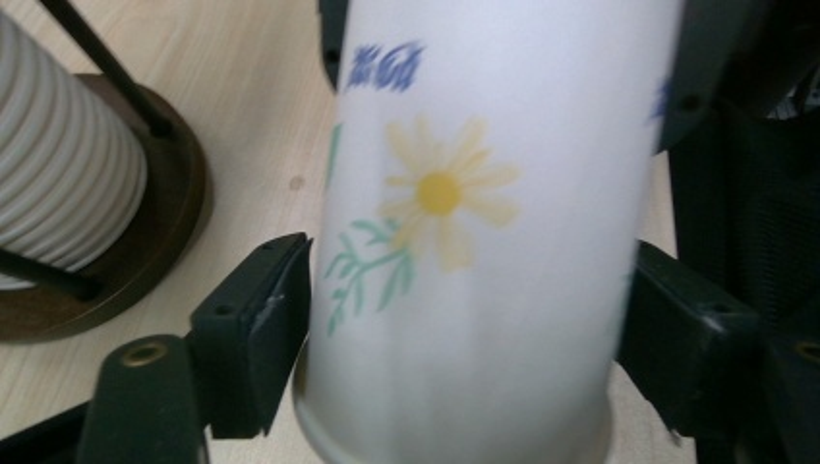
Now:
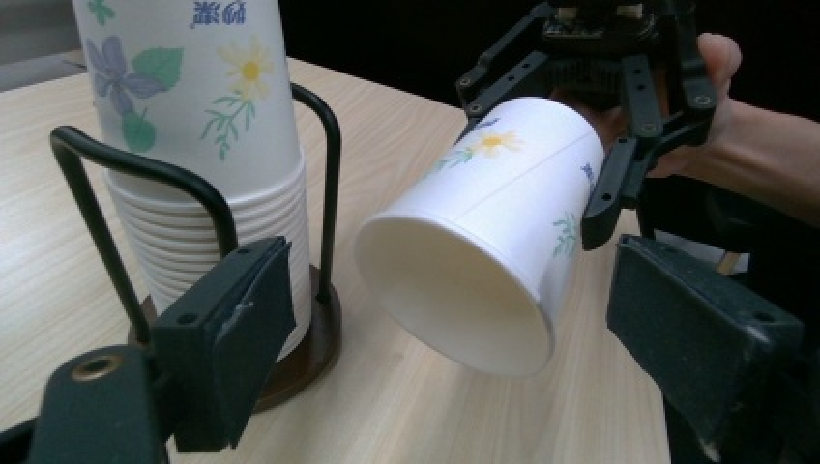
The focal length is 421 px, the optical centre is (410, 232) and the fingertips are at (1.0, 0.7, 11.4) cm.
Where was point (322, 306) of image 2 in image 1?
[163, 142]
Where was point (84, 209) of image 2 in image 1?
out of view
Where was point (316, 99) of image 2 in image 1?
out of view
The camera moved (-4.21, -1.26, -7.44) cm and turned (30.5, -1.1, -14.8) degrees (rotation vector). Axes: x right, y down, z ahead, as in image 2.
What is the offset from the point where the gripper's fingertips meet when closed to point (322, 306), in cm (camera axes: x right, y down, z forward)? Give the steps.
Match in image 1: (163, 142)
Lens distortion: small
Corrected for the turn = (163, 142) rotated by (-30.5, 1.1, 14.8) degrees = (177, 309)
Disparity in x = 177 − 322 = -145 px
Pixels from centre = 177 − 410 = -233 px
Depth = (focal length × move right − pixels from centre × move ahead) ÷ disparity = (421 × (-4.21) − (-233) × (-7.44)) ÷ (-145) = (-1772.41 − 1733.52) ÷ (-145) = -3505.93 ÷ (-145) = 24.2 cm
Right of the camera = (x − centre x) × depth ÷ focal length = (322 − 410) × 24.2 ÷ 421 = -5.1 cm
Down from the camera = (y − centre y) × depth ÷ focal length = (306 − 232) × 24.2 ÷ 421 = 4.3 cm
Offset = (right, down, depth) − fingertips = (-5.1, 4.3, 24.2) − (1.0, 0.7, 11.4) = (-6.1, 3.6, 12.8) cm
Is that point where the fingertips would close? no
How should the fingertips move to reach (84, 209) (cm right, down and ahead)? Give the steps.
Match in image 1: out of view, so can't triangulate
Depth by eye ≈ 15.7 cm
Right of the camera = (x − centre x) × depth ÷ focal length = (84 − 410) × 15.7 ÷ 421 = -12.2 cm
Down from the camera = (y − centre y) × depth ÷ focal length = (209 − 232) × 15.7 ÷ 421 = -0.9 cm
Offset = (right, down, depth) − fingertips = (-12.2, -0.9, 15.7) − (1.0, 0.7, 11.4) = (-13.2, -1.6, 4.3) cm
Is that point where the fingertips would close? no
